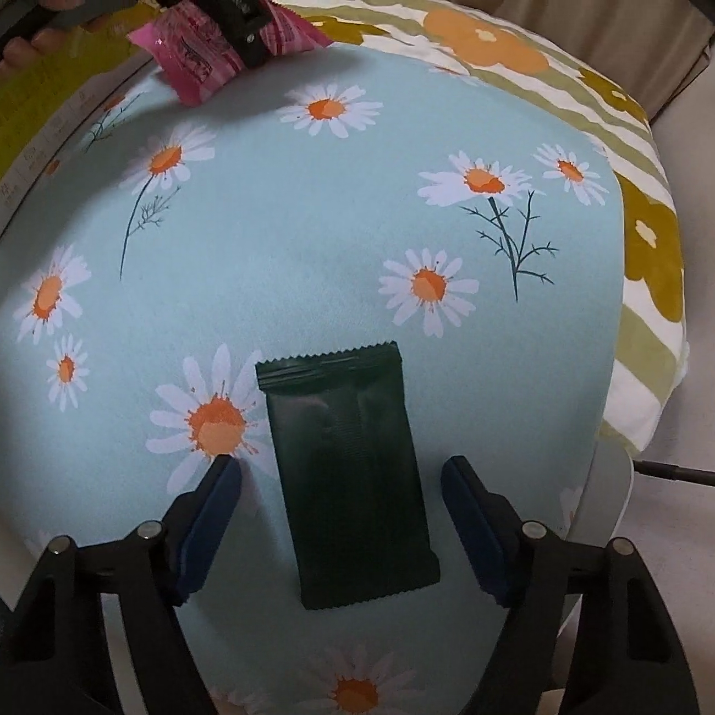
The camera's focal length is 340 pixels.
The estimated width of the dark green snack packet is five centimetres.
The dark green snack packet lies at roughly eleven centimetres from the camera.
